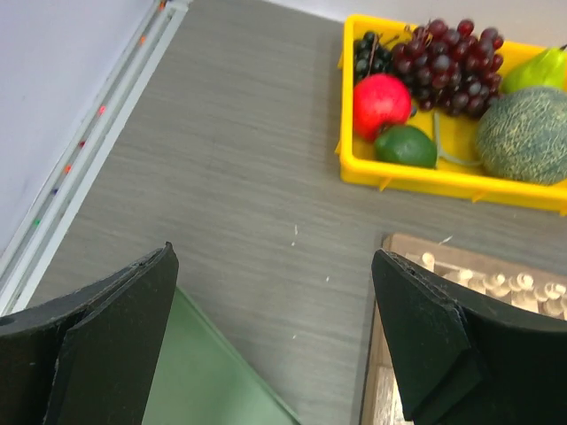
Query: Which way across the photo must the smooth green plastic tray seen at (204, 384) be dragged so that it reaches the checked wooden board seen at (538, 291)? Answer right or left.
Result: Right.
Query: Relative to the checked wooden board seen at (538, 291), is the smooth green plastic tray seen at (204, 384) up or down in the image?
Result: Down.
